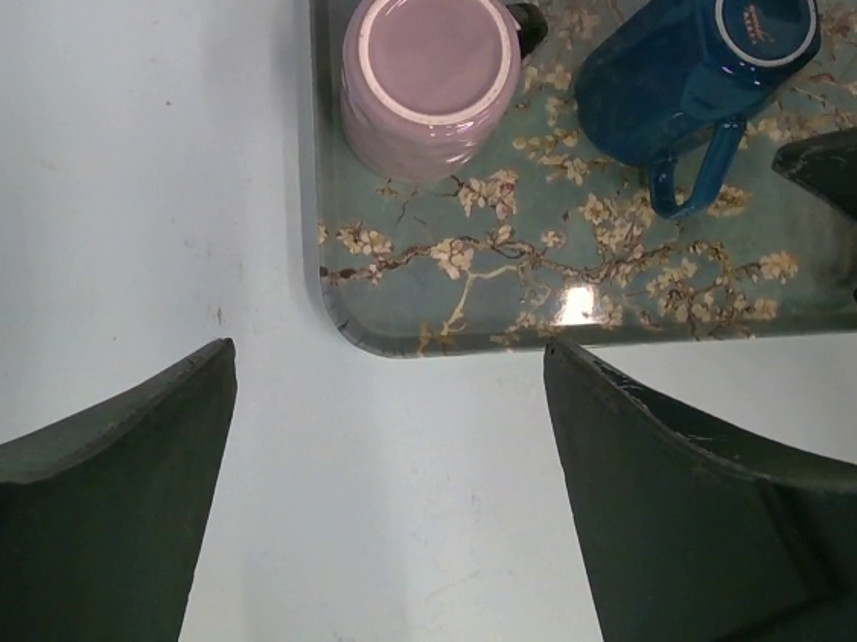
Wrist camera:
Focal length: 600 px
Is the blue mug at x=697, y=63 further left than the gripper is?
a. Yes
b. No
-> b
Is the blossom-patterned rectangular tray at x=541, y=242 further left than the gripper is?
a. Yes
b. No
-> b
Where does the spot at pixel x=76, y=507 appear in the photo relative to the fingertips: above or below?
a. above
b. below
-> b
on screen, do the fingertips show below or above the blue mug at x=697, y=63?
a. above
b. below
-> b
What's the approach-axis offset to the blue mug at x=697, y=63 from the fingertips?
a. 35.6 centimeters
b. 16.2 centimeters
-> b
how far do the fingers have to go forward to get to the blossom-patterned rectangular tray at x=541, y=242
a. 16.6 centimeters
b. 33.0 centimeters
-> a
